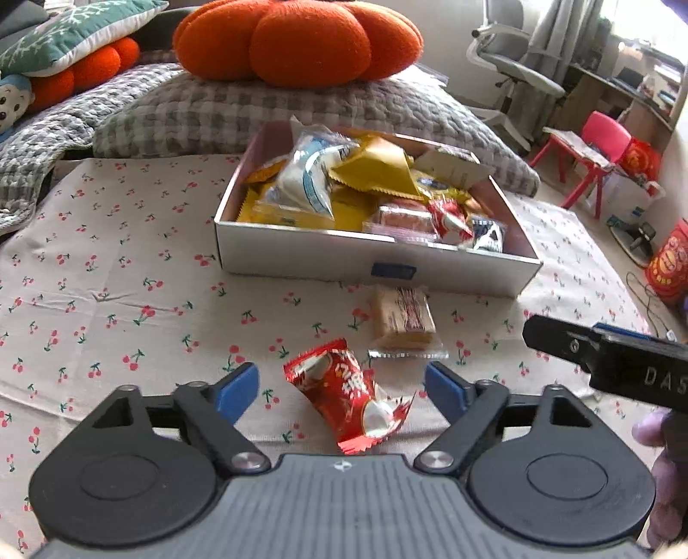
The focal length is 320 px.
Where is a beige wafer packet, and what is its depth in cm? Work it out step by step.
Pixel: (401, 318)
Opposite edges: (408, 356), (409, 287)
Size in pixels = √((409 - 408)² + (356 - 287)²) = 69 px
True size ≈ 4.7 cm
Distance = focal length × true size / size in pixels = 320 × 4.7 / 69 = 21.8 cm
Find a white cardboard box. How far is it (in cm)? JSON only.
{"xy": [301, 254], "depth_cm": 21.5}
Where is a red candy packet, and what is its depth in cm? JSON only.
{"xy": [348, 400], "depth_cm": 14.9}
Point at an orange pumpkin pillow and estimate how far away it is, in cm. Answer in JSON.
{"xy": [296, 41], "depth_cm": 26.7}
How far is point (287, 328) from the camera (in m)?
0.211
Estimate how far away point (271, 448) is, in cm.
15.8
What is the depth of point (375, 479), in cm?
5.5
